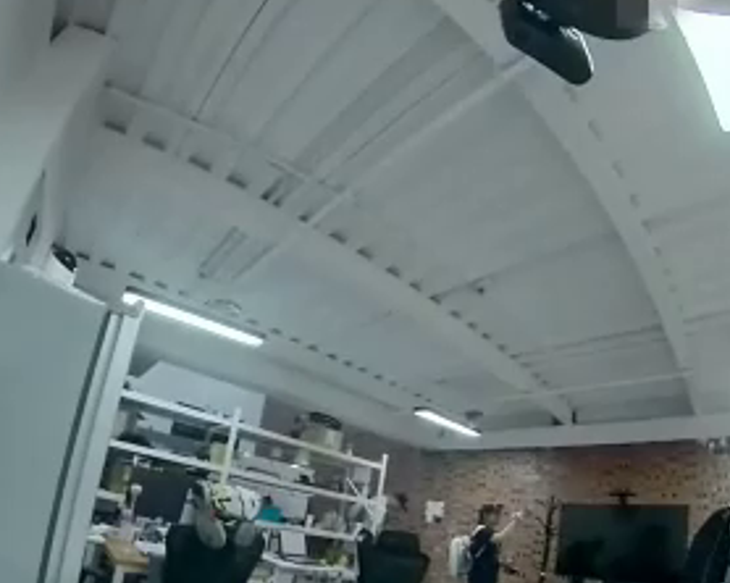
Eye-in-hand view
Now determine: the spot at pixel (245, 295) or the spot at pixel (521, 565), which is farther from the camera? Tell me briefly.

The spot at pixel (521, 565) is further.

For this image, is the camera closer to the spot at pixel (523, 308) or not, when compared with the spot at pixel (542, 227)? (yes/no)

No

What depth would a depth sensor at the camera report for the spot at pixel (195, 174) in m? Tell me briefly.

That's 2.14 metres.

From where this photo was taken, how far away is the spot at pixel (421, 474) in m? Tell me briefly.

5.41 metres.

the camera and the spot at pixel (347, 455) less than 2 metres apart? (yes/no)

No

